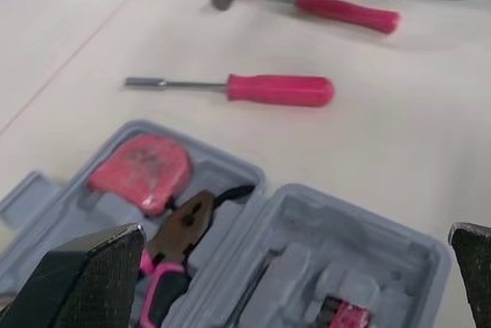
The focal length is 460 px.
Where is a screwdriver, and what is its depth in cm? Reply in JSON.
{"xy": [268, 88], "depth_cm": 37.9}
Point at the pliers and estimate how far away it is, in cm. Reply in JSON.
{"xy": [167, 251], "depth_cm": 28.7}
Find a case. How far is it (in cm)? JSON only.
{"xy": [330, 250], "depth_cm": 29.6}
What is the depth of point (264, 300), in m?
0.27
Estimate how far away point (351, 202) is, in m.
0.33
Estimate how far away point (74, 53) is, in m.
0.42
